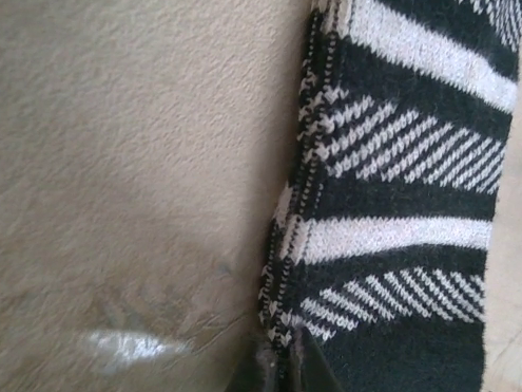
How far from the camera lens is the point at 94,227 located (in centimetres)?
6.5

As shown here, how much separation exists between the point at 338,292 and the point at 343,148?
0.03 meters

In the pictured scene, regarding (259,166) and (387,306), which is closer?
(259,166)

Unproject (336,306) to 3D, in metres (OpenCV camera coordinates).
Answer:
(0.017, 0.025, 0.091)

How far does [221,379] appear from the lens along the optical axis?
0.09m

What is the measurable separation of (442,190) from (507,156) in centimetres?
7.7

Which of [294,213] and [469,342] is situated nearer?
[294,213]

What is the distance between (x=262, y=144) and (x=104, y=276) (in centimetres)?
3.8

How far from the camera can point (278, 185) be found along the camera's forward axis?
8.7cm

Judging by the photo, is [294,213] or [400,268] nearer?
[294,213]

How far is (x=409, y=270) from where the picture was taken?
0.10m

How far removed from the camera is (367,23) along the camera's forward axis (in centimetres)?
7.8

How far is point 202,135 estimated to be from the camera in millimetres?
73

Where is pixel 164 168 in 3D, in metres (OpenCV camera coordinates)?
(-0.016, -0.005, 0.070)

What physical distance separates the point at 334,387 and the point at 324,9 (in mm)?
67

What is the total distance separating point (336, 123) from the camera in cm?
7.9

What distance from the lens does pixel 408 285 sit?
0.350 feet
